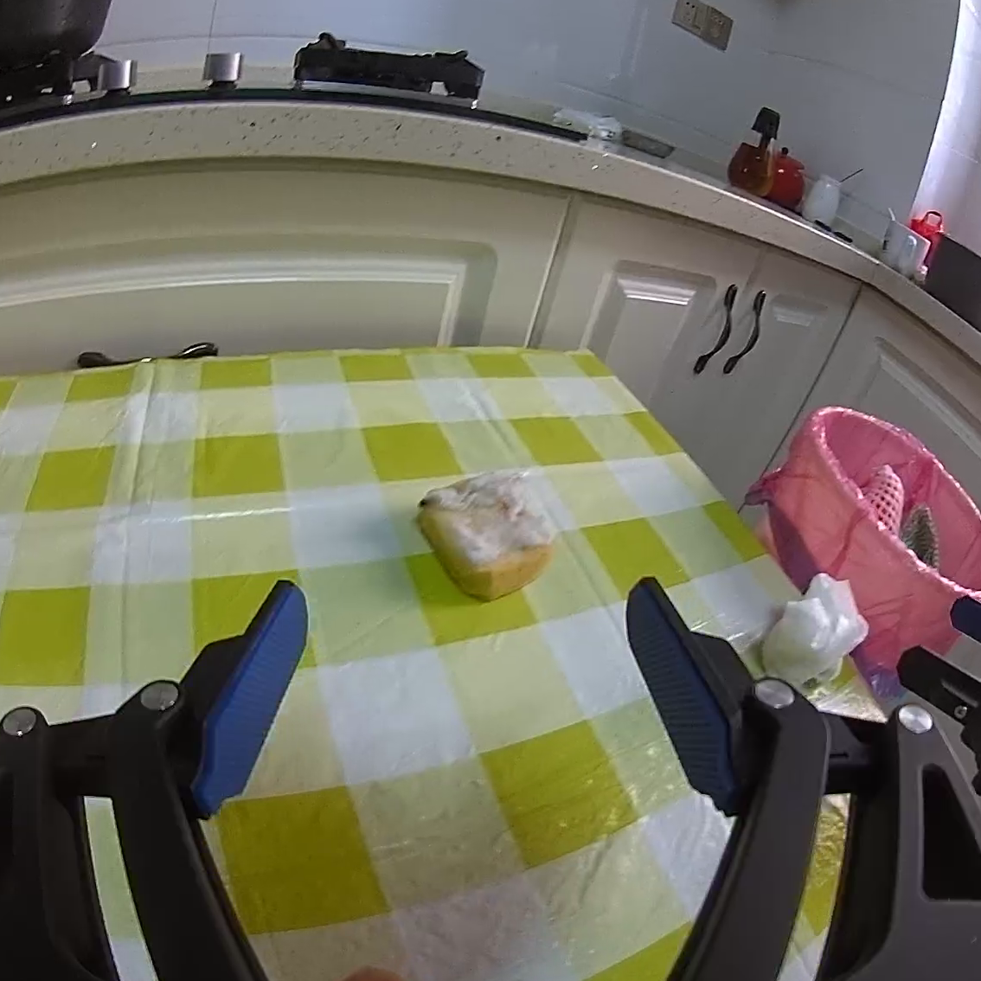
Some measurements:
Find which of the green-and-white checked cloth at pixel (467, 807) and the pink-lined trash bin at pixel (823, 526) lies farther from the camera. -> pink-lined trash bin
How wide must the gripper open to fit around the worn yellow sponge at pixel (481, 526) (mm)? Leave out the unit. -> 59
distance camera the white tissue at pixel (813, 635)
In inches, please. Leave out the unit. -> 8.9
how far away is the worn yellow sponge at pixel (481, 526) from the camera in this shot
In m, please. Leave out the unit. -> 0.276
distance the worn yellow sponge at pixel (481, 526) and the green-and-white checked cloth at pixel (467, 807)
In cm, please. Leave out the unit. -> 14.1
